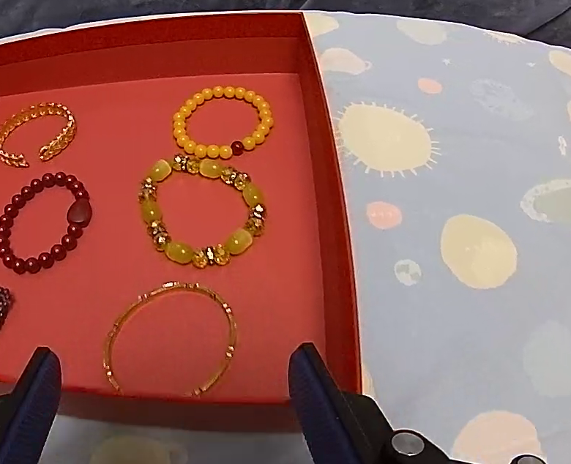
### Let me know whether the spot at pixel (392,106) is farther from the camera than 10 cm. Reply YES or NO.
YES

### How far do you reckon the spot at pixel (49,301) is from the spot at pixel (384,13) in cm? A rough figure will do.
76

### how far is it the spot at pixel (247,0) to the spot at pixel (380,245)
Measure in cm. A rough figure will do.
64

### Which one is more in the foreground, the spot at pixel (384,13) or the spot at pixel (380,245)?
spot at pixel (380,245)

